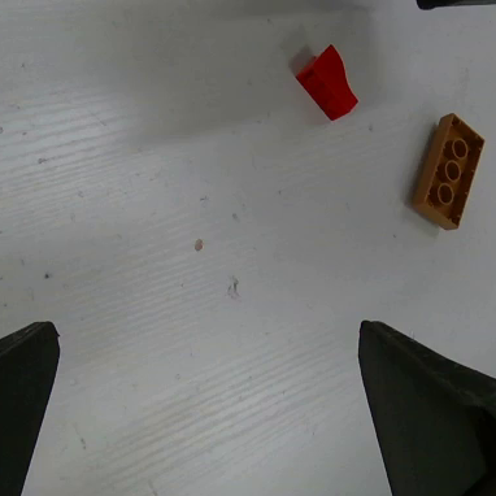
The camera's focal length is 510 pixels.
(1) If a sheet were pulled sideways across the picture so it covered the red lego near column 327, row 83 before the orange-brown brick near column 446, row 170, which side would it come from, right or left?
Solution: Left.
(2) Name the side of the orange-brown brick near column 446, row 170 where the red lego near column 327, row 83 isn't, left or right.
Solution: Right.
